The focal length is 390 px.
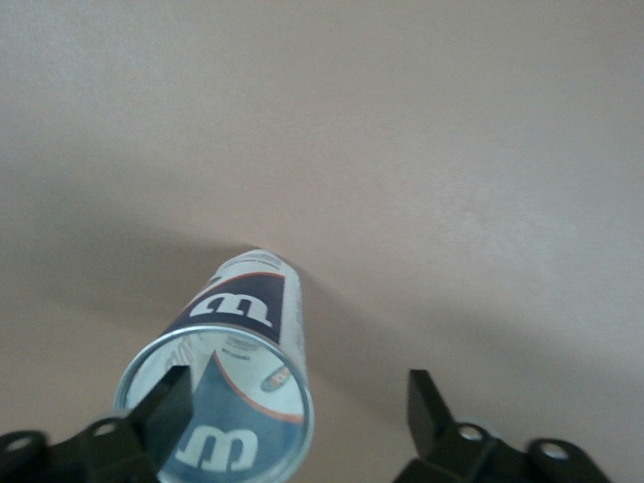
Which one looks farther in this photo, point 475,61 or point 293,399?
point 475,61

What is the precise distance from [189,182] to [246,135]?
0.205 feet

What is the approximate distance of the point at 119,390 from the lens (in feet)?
0.49

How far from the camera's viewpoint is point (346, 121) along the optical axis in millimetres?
334

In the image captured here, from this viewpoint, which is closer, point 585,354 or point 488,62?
point 488,62

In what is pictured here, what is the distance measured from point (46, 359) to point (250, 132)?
27.1 cm

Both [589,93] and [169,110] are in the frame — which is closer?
[169,110]

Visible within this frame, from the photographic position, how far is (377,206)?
34.7 centimetres

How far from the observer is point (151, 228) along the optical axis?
335 millimetres

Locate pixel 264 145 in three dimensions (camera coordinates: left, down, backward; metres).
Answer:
(0.052, -0.085, -0.332)

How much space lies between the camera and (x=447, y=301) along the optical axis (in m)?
0.36

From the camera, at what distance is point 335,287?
35.5cm

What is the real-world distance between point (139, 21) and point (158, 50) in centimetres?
2.6

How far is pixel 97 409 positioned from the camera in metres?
0.35

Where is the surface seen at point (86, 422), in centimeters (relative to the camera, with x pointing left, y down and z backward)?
(22.0, 16.2, -35.5)

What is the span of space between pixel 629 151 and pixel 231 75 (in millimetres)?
364

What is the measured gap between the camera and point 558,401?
39.0 centimetres
